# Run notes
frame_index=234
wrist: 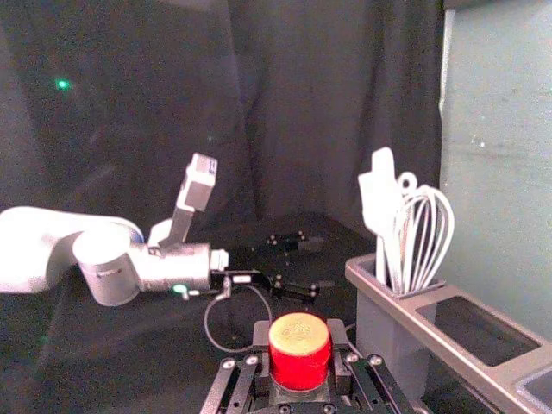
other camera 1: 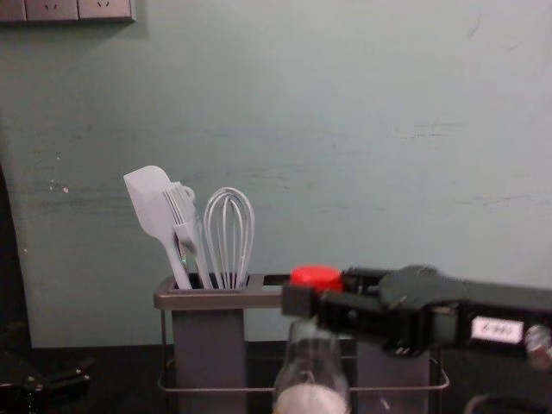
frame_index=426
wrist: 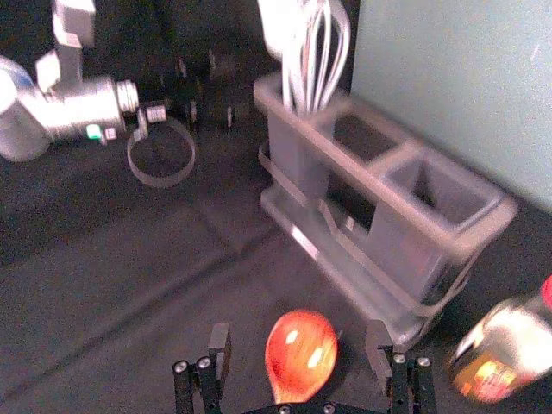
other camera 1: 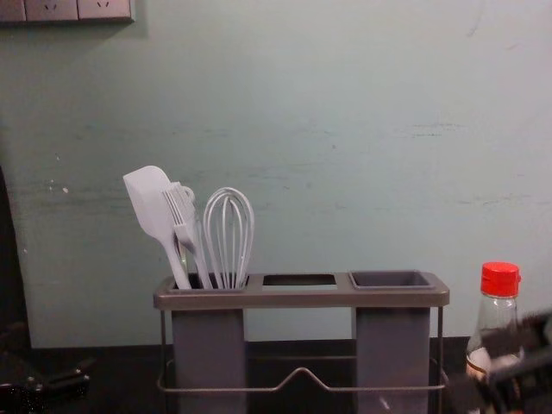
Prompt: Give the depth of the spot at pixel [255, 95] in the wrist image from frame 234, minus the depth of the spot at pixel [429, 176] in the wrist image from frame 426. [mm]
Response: 532 mm

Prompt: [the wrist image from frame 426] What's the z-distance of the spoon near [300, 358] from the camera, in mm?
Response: 292 mm

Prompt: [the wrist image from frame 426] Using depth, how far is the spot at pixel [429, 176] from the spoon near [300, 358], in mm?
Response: 184 mm

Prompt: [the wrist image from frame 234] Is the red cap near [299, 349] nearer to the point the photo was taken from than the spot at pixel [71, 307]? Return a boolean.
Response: True

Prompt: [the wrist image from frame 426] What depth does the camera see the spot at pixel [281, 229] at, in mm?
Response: 412 mm

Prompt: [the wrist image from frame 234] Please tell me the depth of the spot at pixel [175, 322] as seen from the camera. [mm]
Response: 504 mm

